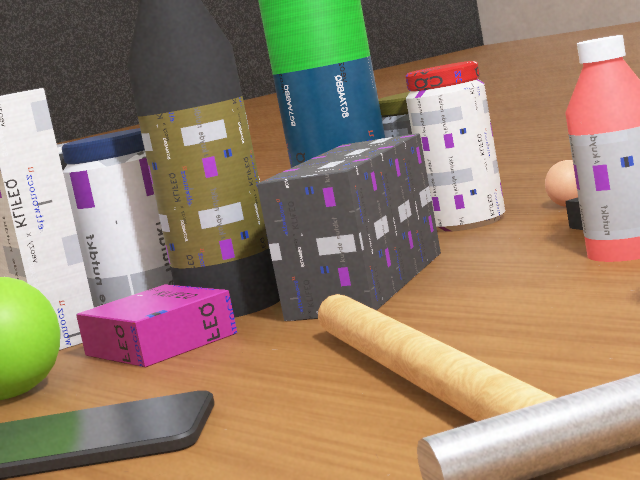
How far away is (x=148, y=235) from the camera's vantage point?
901mm

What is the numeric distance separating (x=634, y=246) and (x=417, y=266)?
0.526ft

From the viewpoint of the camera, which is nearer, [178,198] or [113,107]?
[178,198]

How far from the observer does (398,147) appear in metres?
0.862

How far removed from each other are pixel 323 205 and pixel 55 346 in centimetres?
19.1

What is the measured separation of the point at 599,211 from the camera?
794 mm

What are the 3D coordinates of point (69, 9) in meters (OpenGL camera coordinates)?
(-0.771, 0.709, -3.692)

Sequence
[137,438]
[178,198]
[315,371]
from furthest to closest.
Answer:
[178,198] > [315,371] > [137,438]

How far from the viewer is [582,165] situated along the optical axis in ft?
2.612

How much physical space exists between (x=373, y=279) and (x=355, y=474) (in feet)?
0.944

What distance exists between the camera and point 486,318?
0.717 meters

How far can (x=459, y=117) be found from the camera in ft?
3.232

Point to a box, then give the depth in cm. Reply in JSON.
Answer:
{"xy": [156, 324], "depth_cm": 75.9}

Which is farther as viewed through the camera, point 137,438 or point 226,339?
point 226,339

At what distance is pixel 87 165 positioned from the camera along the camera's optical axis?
2.924 feet

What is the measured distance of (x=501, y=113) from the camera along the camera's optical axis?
76.27 inches

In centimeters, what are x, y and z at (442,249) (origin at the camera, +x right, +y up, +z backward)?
(9.6, -0.7, -94.5)

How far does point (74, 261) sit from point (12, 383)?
149mm
